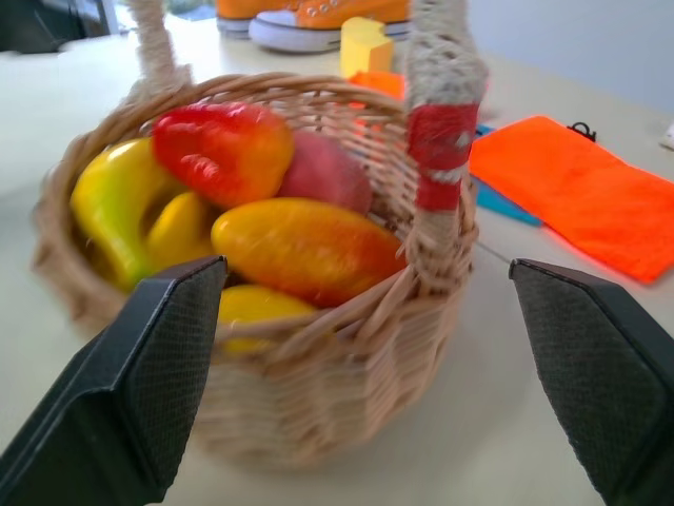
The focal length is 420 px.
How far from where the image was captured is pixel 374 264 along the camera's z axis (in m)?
0.201

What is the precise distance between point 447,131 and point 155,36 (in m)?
0.179

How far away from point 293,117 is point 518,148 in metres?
0.236

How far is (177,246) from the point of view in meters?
0.194

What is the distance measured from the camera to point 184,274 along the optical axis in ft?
0.266

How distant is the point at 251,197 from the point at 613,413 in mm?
176

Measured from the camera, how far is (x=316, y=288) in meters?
0.195

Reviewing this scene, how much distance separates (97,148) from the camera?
0.206m

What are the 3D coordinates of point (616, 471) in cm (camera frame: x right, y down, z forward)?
(4.5, 3.5, 6.6)

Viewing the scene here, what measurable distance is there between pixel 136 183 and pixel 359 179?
12.3 cm

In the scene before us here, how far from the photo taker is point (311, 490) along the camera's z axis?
0.556ft

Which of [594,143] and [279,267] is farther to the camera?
[594,143]

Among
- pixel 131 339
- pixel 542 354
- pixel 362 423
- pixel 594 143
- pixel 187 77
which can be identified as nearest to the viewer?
pixel 131 339

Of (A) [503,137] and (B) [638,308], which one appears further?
(A) [503,137]

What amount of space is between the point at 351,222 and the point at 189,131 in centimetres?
9.1

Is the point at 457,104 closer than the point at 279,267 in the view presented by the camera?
Yes

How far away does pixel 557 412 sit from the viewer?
82mm

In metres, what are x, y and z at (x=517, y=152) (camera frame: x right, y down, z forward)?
(0.173, -0.093, 0.386)

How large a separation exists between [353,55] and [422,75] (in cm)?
46.0

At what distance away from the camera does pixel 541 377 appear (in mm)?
89

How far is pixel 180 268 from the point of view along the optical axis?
0.089 meters

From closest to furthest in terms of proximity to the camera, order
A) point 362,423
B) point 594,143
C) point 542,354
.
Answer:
point 542,354 < point 362,423 < point 594,143

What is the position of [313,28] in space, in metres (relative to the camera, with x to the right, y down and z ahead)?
(-0.027, -0.321, 0.595)
